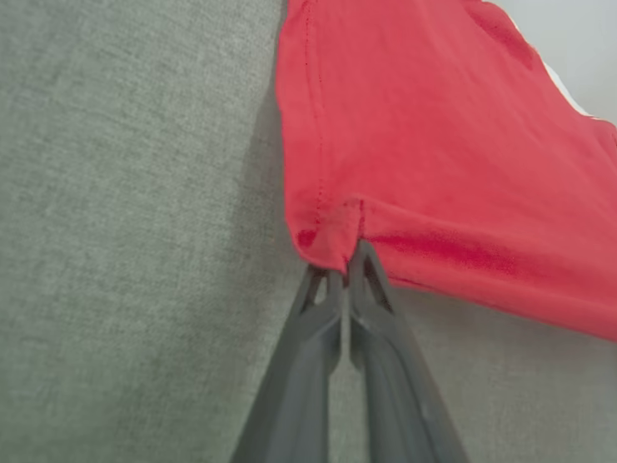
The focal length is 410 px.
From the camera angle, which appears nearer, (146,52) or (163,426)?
(163,426)

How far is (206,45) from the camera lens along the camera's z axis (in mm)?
136

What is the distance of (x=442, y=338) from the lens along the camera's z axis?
16.1cm

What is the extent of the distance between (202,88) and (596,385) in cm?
26.9

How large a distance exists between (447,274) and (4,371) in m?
0.140

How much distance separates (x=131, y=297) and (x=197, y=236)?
0.079ft

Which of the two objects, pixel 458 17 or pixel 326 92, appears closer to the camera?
pixel 326 92

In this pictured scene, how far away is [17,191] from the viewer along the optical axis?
9.5 cm

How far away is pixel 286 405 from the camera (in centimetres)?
6.3

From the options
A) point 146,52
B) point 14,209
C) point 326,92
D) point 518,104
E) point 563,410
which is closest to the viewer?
point 14,209

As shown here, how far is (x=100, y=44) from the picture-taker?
11.5cm

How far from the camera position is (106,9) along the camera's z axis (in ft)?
0.392

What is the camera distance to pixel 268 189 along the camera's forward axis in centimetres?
13.3

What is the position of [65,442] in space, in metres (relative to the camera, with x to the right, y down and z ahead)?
(-0.053, 0.046, 0.087)

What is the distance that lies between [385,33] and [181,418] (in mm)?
184

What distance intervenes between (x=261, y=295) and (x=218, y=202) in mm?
31

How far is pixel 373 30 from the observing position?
0.192 meters

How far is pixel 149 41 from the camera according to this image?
0.124m

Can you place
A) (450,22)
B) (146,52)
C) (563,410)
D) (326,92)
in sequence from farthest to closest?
(450,22), (563,410), (326,92), (146,52)

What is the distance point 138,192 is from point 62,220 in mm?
19

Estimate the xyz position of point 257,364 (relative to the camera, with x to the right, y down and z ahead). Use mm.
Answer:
(-14, 38, 115)

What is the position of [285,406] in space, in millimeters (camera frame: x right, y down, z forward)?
(-4, 27, 62)

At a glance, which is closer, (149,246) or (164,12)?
(149,246)
